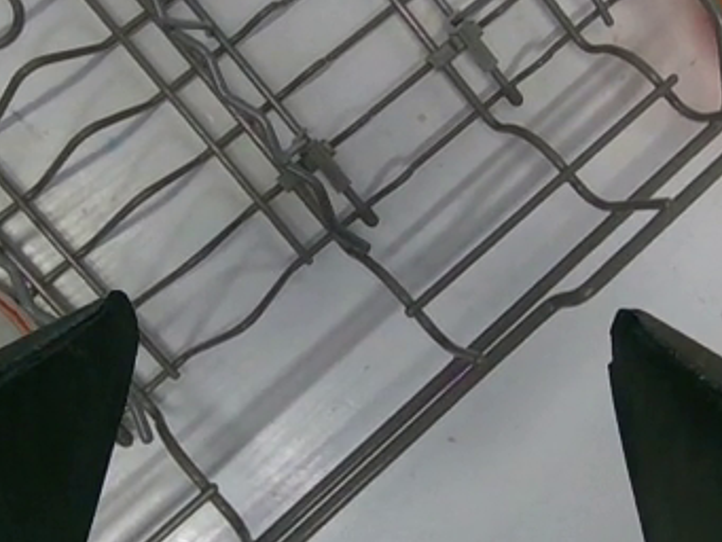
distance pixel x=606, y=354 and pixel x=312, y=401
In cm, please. 14.0 centimeters
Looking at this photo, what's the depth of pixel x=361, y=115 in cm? 35.4 centimeters
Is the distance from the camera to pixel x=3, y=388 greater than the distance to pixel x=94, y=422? no
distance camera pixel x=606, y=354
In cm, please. 38.6 centimeters
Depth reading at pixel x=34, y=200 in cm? 32.8 centimeters
